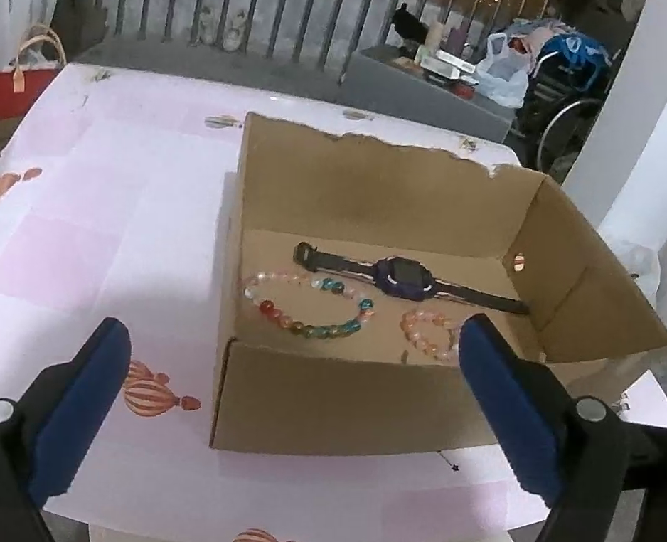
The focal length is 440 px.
[request] Could you estimate how far the spot at pixel (x=317, y=79) is from the camera (centimeters)?
[reply] About 209.6 cm.
[request] How far is the spot at pixel (x=289, y=480) located from the spot at pixel (x=397, y=457) (centimeters)?
[reply] It's about 7.3 cm.
[request] Find the depth of the spot at pixel (x=450, y=15). [centimeters]
[reply] Its depth is about 207.0 cm.
[request] distance from the spot at pixel (x=317, y=79) to the spot at pixel (x=630, y=384) (centimeters)?
[reply] Looks like 213.8 cm.
[request] Depth of the spot at pixel (x=630, y=384) from the viewer (centimeters)?
[reply] It's 27.1 cm away.
[request] Looking at this photo, what's the depth of the spot at pixel (x=42, y=400) (centimeters)?
[reply] The camera is 6.8 cm from the spot at pixel (x=42, y=400).
